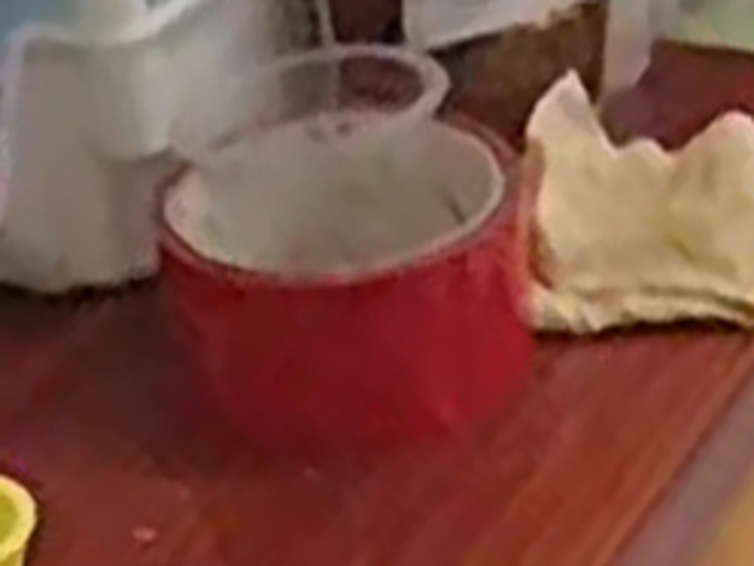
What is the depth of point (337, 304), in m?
0.523
